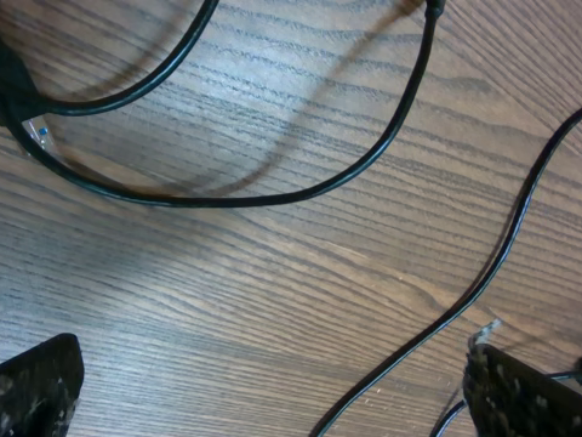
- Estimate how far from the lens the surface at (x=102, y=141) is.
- Roughly 16.3 centimeters.
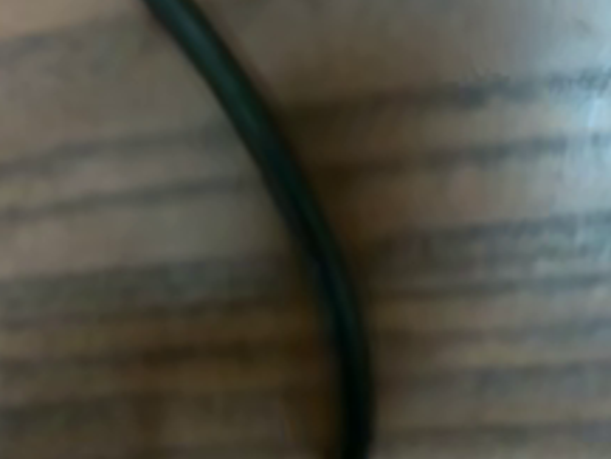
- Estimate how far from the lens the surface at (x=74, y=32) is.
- Roughly 11.4 centimeters.
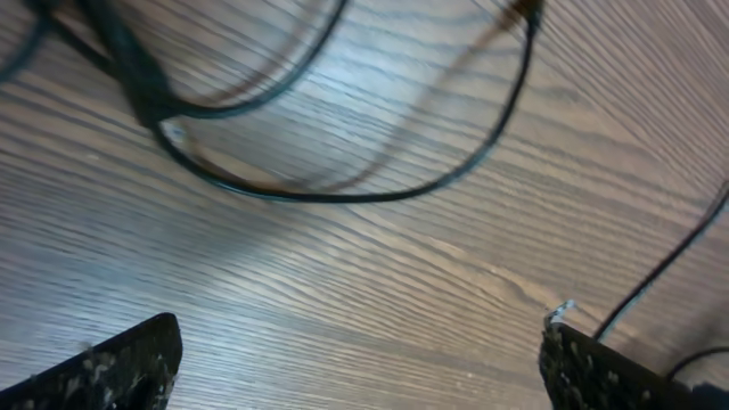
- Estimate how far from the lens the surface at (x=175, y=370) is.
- Roughly 9.5 centimeters.
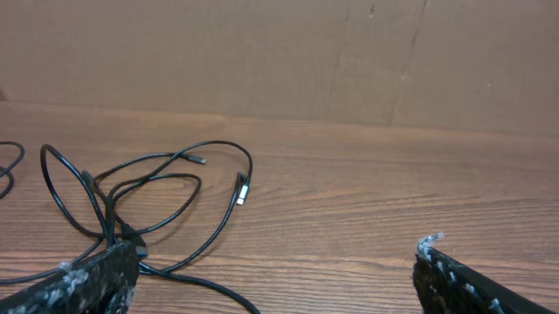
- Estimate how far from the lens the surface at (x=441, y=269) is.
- Roughly 8.0 centimeters.
